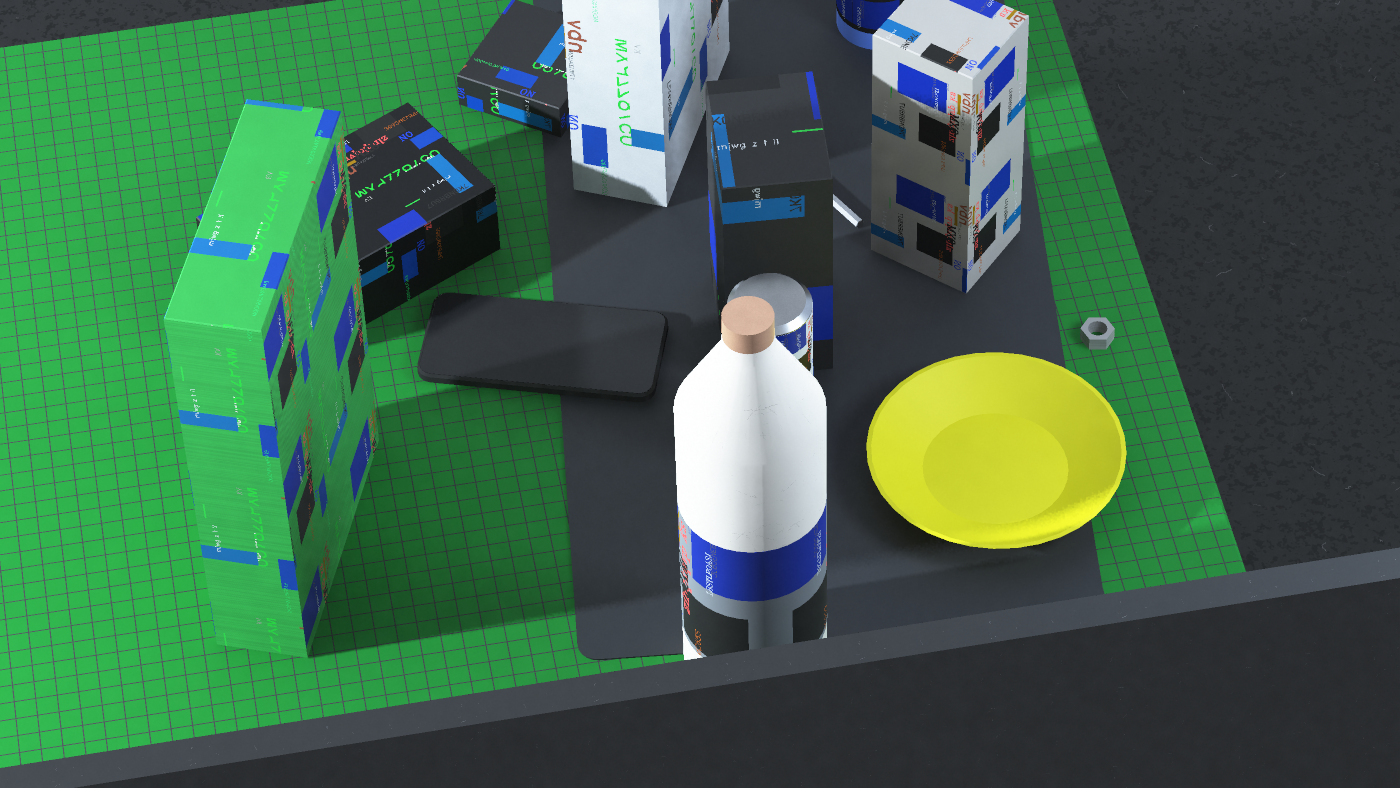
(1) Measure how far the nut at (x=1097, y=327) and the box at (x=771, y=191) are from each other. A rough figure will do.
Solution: Around 1 ft.
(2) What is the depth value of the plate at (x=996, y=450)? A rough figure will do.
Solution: Around 10 ft.
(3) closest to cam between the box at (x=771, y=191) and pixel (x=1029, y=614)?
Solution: Pixel (x=1029, y=614).
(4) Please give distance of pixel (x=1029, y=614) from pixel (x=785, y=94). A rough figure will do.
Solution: Around 2 ft.
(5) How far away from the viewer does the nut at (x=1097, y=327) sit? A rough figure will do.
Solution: Around 10 ft.
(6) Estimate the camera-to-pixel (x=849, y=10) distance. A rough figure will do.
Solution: Around 10 ft.
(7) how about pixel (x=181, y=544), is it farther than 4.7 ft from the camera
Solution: Yes.
